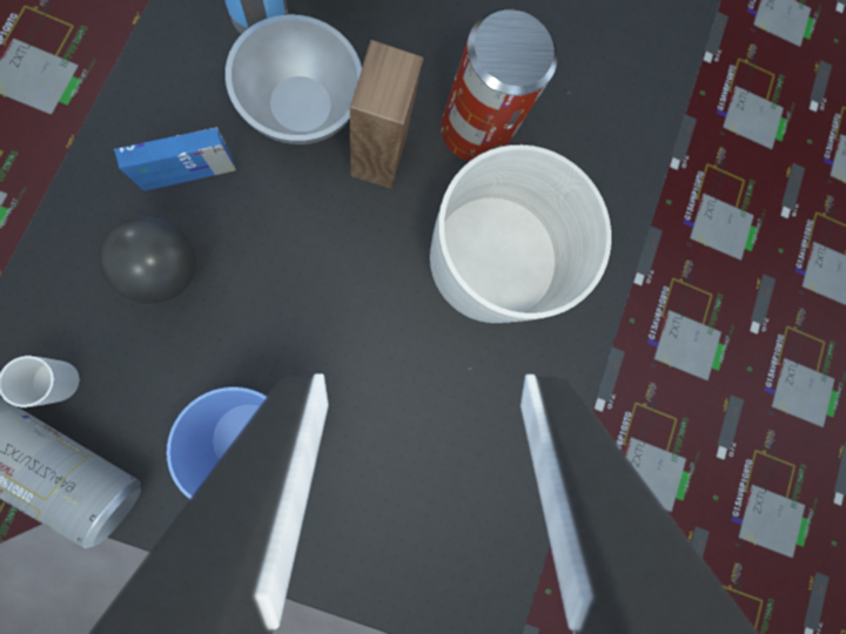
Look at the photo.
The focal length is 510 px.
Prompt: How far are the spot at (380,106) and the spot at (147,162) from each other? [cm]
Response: 18.9 cm.

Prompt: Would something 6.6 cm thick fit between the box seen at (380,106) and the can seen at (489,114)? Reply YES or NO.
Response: NO.

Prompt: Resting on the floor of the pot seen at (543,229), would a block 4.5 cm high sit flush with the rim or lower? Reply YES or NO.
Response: YES.

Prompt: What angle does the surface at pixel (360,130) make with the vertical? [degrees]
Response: 0 deg.

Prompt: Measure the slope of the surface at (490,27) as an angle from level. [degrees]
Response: 0 deg.

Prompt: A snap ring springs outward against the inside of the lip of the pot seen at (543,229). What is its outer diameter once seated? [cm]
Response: 12.4 cm.

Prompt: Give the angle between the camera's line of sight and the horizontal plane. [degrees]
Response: 80 deg.

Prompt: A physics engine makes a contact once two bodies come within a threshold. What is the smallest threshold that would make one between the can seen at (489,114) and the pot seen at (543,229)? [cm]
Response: 2.5 cm.

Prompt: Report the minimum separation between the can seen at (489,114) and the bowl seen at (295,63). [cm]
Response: 7.3 cm.

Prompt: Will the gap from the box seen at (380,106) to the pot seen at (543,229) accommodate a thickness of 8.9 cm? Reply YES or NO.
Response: NO.

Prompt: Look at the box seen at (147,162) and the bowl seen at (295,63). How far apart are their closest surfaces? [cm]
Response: 2.2 cm.

